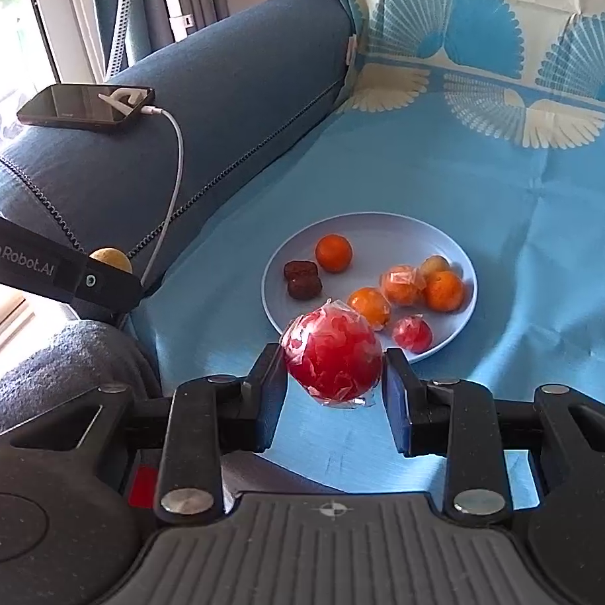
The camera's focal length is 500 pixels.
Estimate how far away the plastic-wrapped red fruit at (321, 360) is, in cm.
13.6
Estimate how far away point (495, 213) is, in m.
0.543
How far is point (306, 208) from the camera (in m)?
0.561
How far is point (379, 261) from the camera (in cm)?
48.9
